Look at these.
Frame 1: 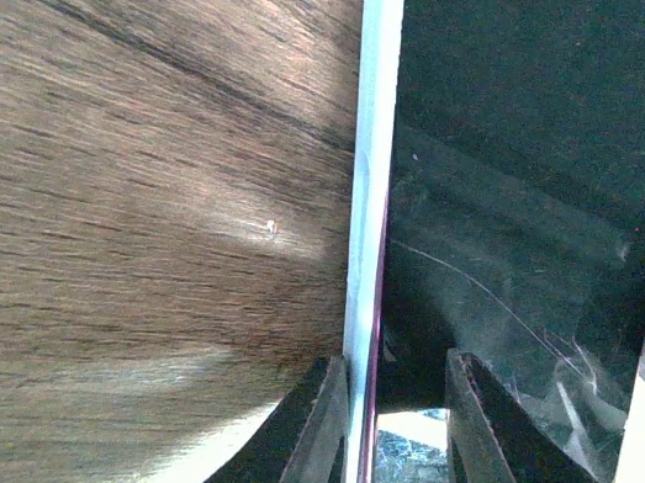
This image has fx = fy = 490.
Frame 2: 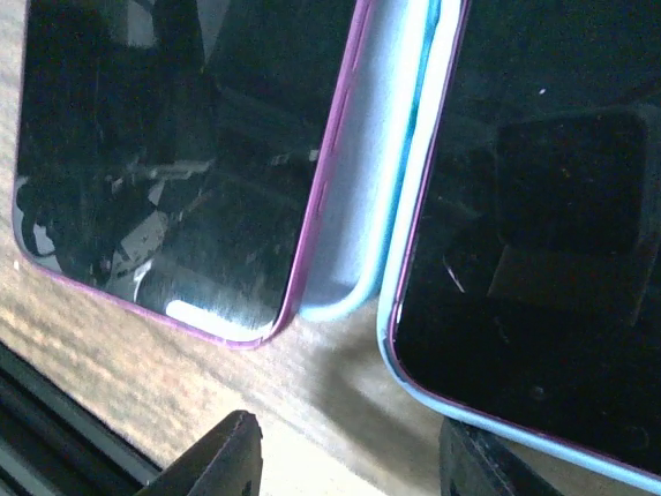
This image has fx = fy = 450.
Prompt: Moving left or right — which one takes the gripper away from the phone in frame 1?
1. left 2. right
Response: 1

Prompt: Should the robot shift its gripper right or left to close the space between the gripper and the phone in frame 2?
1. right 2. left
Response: 2

